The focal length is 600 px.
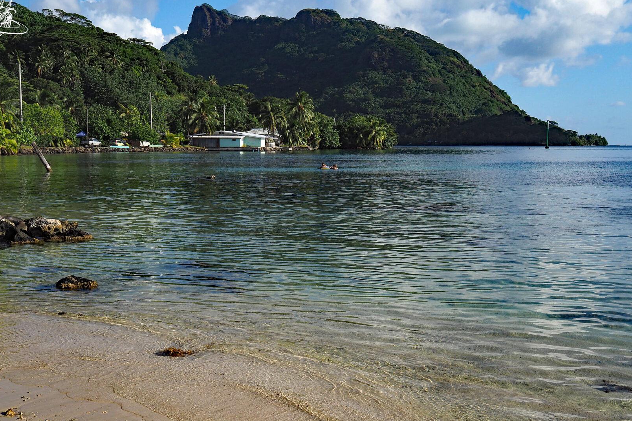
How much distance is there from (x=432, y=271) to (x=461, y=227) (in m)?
8.79

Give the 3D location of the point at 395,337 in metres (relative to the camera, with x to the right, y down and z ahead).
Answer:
(1.15, 1.83, 8.60)

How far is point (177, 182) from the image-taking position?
4378cm

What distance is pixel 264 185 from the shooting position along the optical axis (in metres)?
42.4

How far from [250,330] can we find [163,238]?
10.5 meters

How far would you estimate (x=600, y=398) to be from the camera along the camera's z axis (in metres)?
6.53

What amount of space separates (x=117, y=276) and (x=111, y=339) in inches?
202

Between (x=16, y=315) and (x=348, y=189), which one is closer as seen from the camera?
(x=16, y=315)

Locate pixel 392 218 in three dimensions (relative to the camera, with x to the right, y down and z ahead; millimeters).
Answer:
(3114, 344, 24294)

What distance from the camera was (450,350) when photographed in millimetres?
8069

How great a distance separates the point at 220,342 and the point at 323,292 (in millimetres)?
3554

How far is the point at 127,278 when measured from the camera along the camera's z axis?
13.0 meters

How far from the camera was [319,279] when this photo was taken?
12.8 m

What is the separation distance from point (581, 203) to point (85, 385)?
31.2m

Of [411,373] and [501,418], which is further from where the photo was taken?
[411,373]

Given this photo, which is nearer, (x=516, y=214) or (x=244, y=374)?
(x=244, y=374)

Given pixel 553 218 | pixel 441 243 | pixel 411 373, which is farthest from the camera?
pixel 553 218

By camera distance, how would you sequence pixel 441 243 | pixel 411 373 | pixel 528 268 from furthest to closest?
pixel 441 243 → pixel 528 268 → pixel 411 373

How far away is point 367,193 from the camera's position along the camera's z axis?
1454 inches

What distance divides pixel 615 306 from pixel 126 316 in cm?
850

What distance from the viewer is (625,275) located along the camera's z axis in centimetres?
1342

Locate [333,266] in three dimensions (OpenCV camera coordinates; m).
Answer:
(0.41, 1.34, 14.25)

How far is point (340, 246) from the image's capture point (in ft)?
56.8
